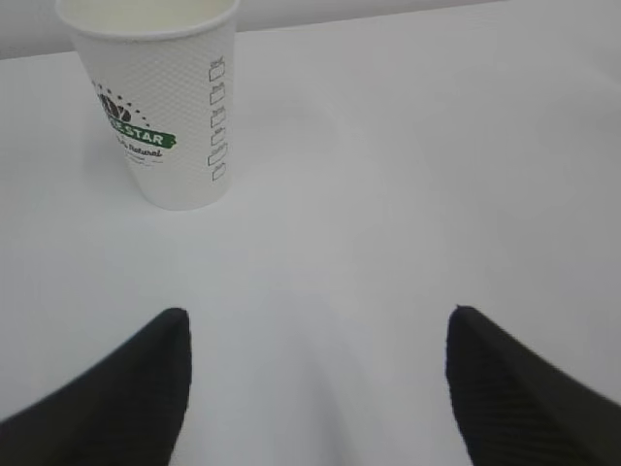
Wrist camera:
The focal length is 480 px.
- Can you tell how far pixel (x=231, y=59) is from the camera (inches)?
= 10.0
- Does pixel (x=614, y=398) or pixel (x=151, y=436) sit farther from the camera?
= pixel (x=614, y=398)
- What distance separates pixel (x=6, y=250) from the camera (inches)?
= 10.5
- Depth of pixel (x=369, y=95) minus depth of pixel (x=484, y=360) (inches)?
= 12.1
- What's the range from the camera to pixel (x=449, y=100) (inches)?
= 15.7
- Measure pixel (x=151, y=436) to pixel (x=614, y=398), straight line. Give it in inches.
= 8.2
